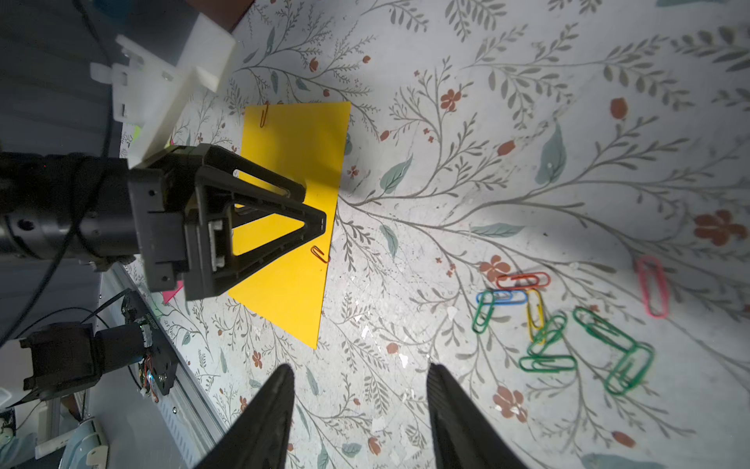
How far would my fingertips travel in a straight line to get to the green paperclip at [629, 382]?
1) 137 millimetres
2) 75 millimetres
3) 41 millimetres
1) 137 millimetres
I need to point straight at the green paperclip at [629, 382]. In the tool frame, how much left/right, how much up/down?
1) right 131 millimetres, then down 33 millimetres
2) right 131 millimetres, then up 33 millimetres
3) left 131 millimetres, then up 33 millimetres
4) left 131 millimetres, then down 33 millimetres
1) right 131 millimetres, then down 33 millimetres
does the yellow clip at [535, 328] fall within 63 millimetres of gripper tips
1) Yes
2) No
2) No
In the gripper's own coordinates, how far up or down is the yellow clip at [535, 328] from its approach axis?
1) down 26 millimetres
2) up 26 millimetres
1) down 26 millimetres
